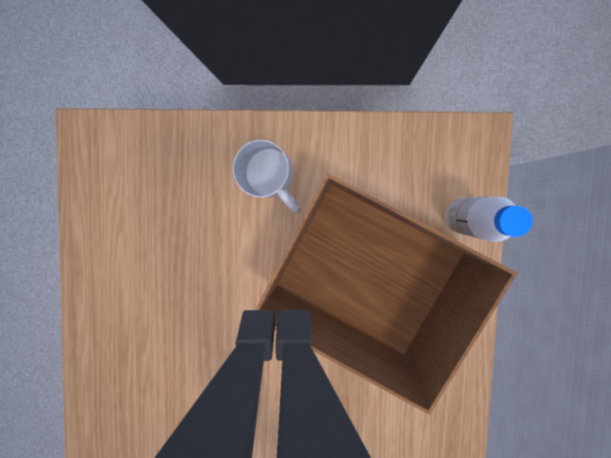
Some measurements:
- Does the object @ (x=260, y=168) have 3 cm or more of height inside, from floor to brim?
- Yes
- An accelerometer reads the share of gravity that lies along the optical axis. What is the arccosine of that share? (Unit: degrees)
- Roughly 7 deg
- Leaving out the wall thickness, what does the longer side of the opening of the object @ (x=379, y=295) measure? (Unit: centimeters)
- Roughly 20 cm
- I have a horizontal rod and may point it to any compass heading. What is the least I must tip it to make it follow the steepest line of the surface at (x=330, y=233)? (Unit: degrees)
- Roughly 0 deg
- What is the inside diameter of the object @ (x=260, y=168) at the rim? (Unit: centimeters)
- Roughly 7 cm
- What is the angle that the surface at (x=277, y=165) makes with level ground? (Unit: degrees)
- Roughly 0 deg
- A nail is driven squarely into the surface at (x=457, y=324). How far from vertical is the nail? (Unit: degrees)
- Roughly 90 deg
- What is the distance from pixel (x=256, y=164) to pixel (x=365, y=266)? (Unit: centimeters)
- Roughly 21 cm
